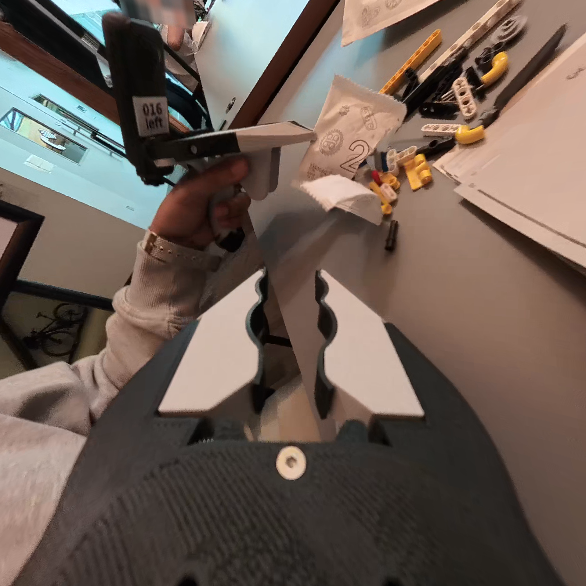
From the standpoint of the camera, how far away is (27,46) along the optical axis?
104.1 centimetres

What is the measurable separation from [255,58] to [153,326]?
21.90 inches

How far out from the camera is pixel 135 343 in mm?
286

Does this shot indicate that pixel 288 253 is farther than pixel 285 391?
No

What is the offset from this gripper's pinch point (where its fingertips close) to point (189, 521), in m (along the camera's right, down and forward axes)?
(-0.018, 0.054, -0.110)

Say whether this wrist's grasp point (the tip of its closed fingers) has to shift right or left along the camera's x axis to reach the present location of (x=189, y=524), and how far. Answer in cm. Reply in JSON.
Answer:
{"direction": "left", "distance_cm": 1.8}

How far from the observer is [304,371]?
21.3cm

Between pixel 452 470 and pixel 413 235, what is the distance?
161mm

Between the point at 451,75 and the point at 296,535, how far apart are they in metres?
0.290

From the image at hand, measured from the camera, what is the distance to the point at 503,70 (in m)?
0.166

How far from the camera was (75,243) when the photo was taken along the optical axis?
3329mm

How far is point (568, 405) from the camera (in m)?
0.107

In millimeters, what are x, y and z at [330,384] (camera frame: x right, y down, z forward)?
(11, 26, 70)

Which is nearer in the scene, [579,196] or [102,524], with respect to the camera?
[102,524]

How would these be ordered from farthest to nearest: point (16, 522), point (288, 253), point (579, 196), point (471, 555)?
point (288, 253)
point (16, 522)
point (579, 196)
point (471, 555)

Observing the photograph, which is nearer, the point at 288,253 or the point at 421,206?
the point at 421,206

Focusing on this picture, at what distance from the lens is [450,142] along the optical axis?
6.93 inches

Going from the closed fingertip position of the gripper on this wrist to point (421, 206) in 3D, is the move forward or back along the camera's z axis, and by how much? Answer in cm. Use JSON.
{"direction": "forward", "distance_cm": 3.1}

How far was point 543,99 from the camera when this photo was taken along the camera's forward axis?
0.146 meters

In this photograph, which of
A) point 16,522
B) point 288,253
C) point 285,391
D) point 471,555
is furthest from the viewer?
point 285,391

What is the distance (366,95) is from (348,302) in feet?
0.560

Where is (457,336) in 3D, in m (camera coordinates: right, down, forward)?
(0.096, 0.026, 0.143)

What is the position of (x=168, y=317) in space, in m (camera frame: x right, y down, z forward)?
(-0.139, 0.027, 0.275)

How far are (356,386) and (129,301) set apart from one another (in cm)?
28.6

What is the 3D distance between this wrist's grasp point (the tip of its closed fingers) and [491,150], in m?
0.148

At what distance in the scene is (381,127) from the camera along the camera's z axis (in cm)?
18.7

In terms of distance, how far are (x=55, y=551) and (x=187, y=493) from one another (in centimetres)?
2.3
